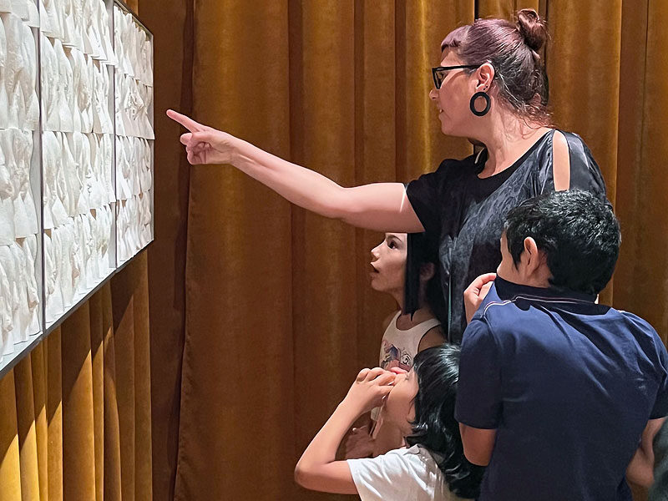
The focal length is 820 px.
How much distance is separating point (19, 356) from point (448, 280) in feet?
3.62

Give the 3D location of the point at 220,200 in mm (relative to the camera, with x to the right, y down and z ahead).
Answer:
(-316, -139, 2283)

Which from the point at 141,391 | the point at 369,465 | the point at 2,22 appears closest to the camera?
the point at 2,22

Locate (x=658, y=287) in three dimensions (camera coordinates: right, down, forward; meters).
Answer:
(0.96, 0.11, 2.43)

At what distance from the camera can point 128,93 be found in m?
1.71

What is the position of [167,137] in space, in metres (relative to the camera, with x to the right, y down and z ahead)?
(-0.47, -0.32, 2.33)

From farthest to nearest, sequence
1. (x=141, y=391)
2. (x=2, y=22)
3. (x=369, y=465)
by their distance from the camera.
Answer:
(x=141, y=391)
(x=369, y=465)
(x=2, y=22)

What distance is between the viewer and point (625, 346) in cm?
133

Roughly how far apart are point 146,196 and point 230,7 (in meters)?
0.60

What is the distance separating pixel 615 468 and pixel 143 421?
124cm

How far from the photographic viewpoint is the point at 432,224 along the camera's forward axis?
1965mm

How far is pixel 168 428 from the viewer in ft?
7.90

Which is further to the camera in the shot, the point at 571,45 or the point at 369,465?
the point at 571,45

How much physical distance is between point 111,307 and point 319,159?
0.79 meters

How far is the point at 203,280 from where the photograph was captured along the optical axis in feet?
7.63

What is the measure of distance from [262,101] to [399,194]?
0.56 meters

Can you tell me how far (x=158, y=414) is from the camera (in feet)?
7.88

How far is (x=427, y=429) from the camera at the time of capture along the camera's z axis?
1467 millimetres

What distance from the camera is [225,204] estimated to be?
229cm

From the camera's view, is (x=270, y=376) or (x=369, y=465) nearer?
(x=369, y=465)

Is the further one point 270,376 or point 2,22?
point 270,376

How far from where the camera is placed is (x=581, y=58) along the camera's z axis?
2369mm

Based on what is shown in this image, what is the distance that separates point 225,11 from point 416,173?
70cm
